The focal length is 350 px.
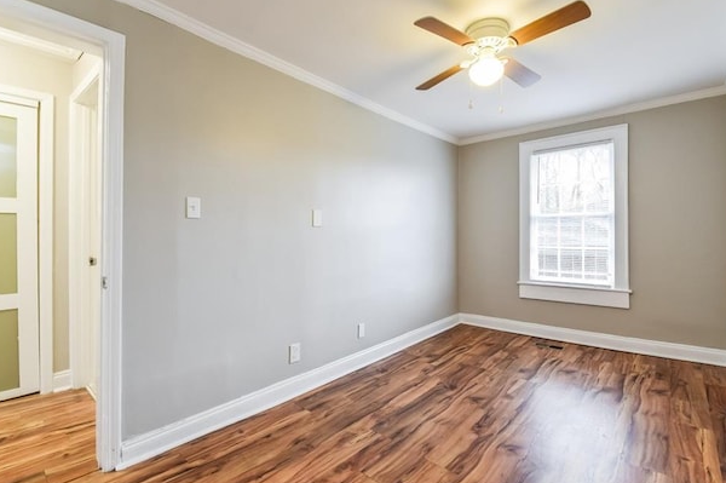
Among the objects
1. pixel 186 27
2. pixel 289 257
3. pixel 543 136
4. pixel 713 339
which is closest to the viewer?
pixel 186 27

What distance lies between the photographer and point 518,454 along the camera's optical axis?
1913 mm

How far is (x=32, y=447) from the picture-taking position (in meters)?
2.03

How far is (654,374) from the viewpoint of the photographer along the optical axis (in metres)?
2.93

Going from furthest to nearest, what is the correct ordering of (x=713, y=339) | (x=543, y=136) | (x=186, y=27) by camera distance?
(x=543, y=136)
(x=713, y=339)
(x=186, y=27)

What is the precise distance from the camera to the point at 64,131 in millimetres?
2823

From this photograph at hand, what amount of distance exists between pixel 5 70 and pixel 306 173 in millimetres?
2232

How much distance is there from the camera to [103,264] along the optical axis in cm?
183

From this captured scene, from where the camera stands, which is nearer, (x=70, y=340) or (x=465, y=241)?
(x=70, y=340)

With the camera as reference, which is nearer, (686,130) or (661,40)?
(661,40)

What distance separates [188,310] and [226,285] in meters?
0.27

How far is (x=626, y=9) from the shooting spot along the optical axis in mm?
1974

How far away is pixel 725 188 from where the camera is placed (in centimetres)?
305

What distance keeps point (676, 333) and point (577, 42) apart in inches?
112

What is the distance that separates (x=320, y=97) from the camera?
2.90 metres

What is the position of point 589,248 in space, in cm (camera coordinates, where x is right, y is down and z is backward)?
(246, 8, -378)

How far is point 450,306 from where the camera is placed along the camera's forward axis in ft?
15.0

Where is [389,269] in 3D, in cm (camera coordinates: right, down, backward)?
(27, 28, -358)

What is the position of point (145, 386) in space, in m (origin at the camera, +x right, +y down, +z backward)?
(-1.18, 0.79, -1.95)

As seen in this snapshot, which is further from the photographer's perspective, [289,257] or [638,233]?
[638,233]

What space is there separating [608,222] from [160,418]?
4226mm

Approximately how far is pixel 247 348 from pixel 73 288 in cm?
158

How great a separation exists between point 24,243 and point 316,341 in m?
2.26
